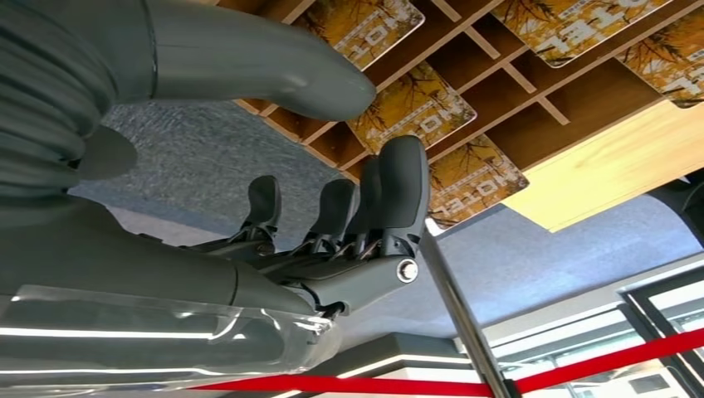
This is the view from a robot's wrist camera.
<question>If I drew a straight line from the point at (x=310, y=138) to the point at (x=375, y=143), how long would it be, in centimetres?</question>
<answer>About 4.1 centimetres, straight-line.</answer>
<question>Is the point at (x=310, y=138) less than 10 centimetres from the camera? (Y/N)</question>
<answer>N</answer>
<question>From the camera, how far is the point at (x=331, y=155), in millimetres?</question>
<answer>That's 238 millimetres.</answer>
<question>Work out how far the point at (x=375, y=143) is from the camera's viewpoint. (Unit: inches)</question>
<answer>That's 8.7 inches.</answer>
